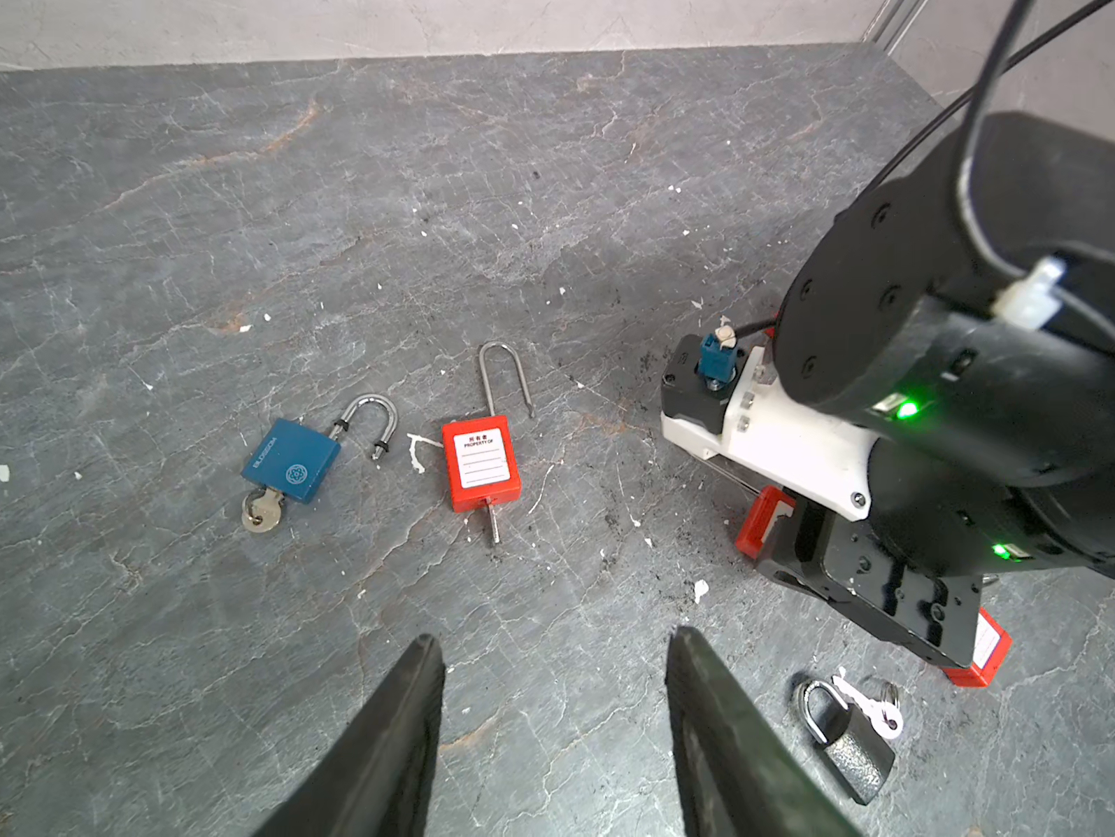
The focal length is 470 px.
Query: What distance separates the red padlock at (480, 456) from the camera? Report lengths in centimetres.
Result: About 26.9 centimetres.
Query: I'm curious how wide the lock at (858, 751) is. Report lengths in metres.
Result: About 0.032 metres.
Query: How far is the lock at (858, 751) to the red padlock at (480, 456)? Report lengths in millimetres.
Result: About 244 millimetres.
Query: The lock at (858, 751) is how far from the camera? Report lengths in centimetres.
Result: About 24.2 centimetres.
